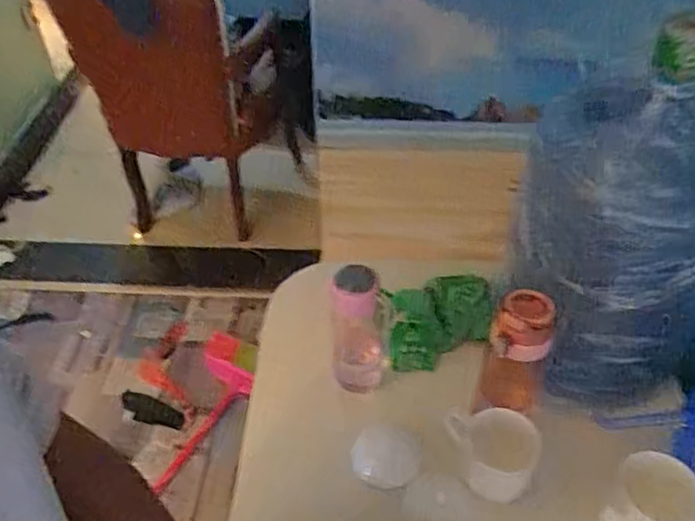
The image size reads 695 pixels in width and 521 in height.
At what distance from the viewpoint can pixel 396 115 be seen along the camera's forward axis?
1.50 metres

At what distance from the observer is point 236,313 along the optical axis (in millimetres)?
1947

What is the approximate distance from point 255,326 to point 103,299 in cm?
56.9

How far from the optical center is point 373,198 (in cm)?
181.0

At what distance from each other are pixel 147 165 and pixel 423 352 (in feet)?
5.92

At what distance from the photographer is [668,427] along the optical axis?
0.71m

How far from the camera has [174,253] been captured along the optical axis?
2403 millimetres

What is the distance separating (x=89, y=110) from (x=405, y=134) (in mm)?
1570

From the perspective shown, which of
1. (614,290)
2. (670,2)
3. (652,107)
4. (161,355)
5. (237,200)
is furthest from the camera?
(237,200)

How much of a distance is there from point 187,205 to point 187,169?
174mm

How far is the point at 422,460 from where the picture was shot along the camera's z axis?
2.505 ft

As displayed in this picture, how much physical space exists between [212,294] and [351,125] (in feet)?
2.54

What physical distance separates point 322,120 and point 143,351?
2.912 feet

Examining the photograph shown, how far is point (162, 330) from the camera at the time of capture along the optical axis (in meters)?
1.96

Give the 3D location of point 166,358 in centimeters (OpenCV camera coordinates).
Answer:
(-54.5, 29.7, 185.9)

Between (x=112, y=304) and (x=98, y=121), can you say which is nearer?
(x=112, y=304)

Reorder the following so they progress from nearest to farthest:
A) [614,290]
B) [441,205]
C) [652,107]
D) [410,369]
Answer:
1. [652,107]
2. [614,290]
3. [410,369]
4. [441,205]

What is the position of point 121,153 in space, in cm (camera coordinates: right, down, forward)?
(-87.7, -41.7, 240.1)

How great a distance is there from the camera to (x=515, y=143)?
4.756ft

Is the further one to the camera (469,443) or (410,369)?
(410,369)

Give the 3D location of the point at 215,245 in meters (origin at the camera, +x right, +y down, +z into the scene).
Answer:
(-0.503, -0.055, 2.348)

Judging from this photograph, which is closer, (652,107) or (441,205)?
(652,107)

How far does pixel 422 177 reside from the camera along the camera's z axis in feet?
5.39
